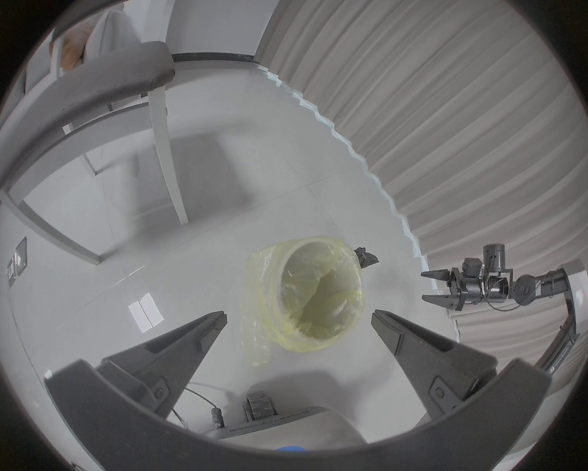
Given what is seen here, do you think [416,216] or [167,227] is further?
[416,216]

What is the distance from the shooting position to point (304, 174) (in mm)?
782

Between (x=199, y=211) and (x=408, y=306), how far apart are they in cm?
121.4

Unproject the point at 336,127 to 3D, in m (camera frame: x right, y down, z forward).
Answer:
(0.348, -0.880, 1.107)

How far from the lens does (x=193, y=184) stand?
51.2 cm

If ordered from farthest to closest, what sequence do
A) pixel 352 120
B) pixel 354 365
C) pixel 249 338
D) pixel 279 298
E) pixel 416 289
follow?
1. pixel 352 120
2. pixel 416 289
3. pixel 354 365
4. pixel 249 338
5. pixel 279 298

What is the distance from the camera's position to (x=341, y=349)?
53.2 cm

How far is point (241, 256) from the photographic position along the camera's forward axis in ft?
1.65

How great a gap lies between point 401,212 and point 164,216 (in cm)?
141.6

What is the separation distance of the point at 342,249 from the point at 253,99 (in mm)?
1188

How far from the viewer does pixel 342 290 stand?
1.250ft

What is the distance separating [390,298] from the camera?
752mm

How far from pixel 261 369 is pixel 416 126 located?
4.806 feet

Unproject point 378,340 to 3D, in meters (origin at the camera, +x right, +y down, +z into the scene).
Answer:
(0.415, 0.506, 0.628)

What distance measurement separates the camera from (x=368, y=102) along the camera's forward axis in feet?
2.80

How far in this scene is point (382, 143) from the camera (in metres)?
0.99

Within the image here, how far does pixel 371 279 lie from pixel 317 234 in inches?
14.41

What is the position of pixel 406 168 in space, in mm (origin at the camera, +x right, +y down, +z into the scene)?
(793, -474, 914)

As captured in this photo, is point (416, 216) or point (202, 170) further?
point (416, 216)

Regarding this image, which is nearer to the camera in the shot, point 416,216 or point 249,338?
point 249,338

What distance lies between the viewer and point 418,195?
3.008 ft

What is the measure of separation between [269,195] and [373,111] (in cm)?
104.0

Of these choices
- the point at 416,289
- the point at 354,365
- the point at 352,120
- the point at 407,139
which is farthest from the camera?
the point at 352,120
